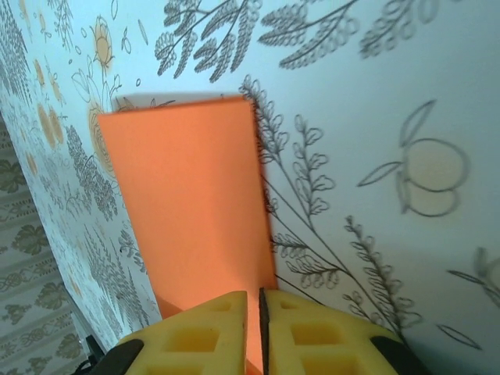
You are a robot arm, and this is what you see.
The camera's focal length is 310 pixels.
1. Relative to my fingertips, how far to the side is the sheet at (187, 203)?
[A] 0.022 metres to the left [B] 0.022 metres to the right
[A] 0.022 metres to the left
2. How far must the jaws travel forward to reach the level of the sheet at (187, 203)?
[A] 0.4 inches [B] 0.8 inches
[B] 0.8 inches
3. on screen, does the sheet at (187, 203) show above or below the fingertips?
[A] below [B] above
[B] above
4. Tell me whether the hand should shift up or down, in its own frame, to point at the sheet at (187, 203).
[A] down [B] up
[B] up
